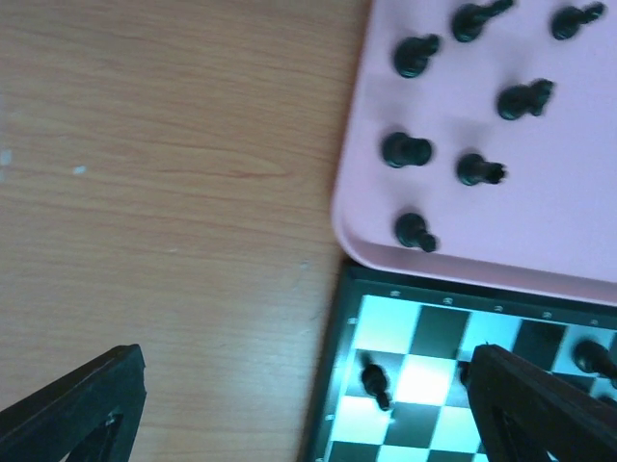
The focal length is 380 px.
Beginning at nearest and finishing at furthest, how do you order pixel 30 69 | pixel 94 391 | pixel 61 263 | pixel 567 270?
pixel 94 391, pixel 30 69, pixel 61 263, pixel 567 270

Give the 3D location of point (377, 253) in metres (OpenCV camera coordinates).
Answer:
(0.040, 0.012, 0.211)

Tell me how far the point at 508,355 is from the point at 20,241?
0.230 m

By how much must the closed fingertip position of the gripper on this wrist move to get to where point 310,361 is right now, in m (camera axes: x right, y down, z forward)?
(0.003, 0.045, 0.137)

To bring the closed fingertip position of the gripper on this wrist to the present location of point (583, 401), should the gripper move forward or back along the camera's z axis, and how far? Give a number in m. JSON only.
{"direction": "back", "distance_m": 0.032}

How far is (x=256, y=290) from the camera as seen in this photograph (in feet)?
0.716

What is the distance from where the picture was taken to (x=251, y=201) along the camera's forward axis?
206mm

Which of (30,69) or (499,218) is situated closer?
(30,69)

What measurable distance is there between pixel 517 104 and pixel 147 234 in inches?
8.12

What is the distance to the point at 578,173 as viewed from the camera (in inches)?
8.51

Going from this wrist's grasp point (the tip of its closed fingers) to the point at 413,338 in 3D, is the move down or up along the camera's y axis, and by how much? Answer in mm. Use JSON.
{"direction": "down", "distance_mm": 26}

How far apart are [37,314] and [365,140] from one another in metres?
0.206

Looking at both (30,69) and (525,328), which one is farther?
(525,328)

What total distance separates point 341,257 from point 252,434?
13.0 centimetres

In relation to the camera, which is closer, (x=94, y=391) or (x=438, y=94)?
(x=94, y=391)

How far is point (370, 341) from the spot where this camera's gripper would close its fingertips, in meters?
0.127

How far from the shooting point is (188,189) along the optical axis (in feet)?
0.662

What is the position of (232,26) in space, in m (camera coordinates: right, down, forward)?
(-0.036, -0.103, 0.185)

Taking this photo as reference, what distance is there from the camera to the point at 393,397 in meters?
0.224

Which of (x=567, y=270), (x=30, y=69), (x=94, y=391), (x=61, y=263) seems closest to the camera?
(x=94, y=391)

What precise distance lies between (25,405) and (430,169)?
0.646 ft

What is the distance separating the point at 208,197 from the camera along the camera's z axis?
0.668 ft

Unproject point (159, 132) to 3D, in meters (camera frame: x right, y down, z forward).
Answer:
(-0.075, -0.052, 0.194)

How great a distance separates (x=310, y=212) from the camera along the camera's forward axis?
0.691 ft

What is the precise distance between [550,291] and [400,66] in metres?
0.155

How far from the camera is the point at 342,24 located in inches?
7.47

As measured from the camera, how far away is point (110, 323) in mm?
215
